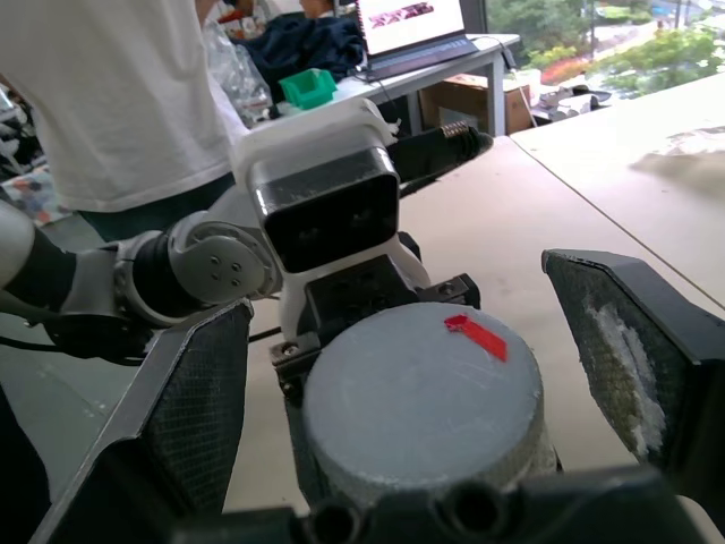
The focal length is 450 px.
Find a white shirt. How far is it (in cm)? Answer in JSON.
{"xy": [114, 79], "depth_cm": 78.9}
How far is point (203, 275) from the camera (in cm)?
24.4
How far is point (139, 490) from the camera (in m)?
0.062
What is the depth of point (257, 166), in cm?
12.5
